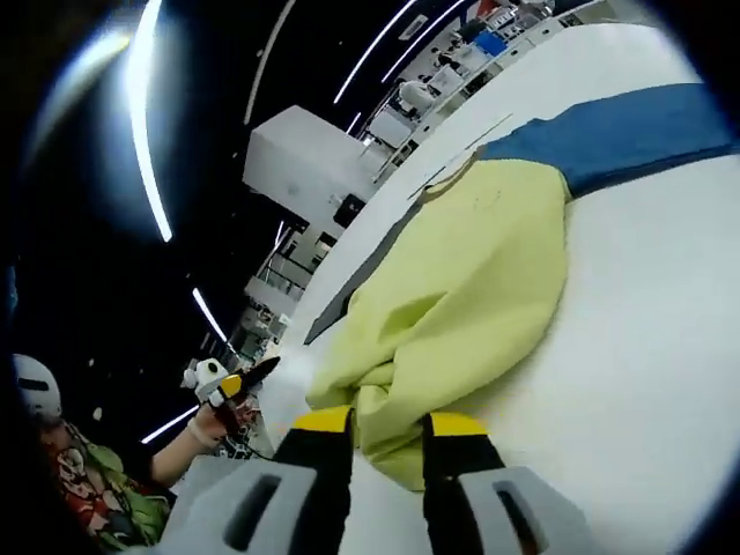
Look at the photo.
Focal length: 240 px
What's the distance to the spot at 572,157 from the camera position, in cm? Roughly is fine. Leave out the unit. 12
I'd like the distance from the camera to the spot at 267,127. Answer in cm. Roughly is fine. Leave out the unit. 231
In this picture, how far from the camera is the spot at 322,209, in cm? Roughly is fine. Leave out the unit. 303
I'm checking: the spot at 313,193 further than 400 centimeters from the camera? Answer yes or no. No.
